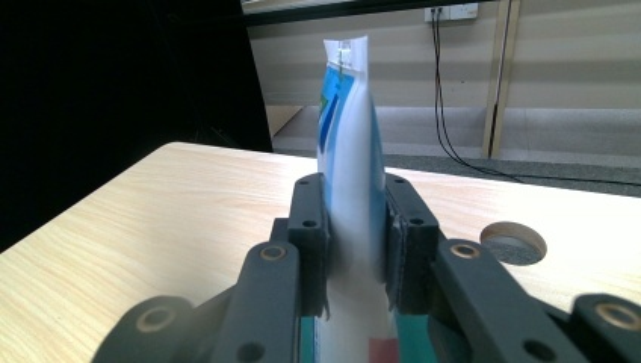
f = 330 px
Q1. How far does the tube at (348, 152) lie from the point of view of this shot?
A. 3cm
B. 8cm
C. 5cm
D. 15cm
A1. B. 8cm

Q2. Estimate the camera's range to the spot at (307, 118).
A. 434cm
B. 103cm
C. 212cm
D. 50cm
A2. C. 212cm

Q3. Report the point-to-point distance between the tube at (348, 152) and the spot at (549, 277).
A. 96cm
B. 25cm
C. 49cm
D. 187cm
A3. B. 25cm

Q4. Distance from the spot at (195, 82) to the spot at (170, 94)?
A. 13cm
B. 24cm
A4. A. 13cm

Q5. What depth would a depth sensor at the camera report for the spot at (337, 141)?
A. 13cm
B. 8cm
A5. B. 8cm

